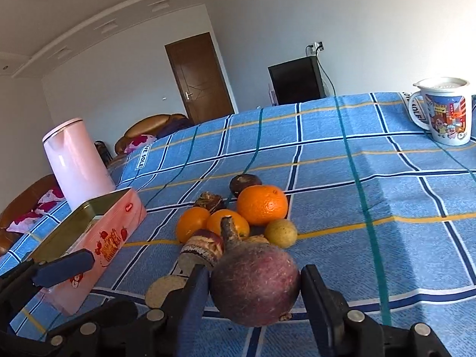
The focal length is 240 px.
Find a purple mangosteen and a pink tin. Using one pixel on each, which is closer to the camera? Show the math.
Purple mangosteen: at (254, 284), depth ~ 10.1 cm
Pink tin: at (113, 236), depth ~ 25.8 cm
Compare the depths: 10.1 < 25.8
Closer: purple mangosteen
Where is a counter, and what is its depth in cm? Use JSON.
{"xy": [423, 251], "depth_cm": 13.7}
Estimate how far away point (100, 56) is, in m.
2.944
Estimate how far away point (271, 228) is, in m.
0.189
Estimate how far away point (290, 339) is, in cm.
12.2
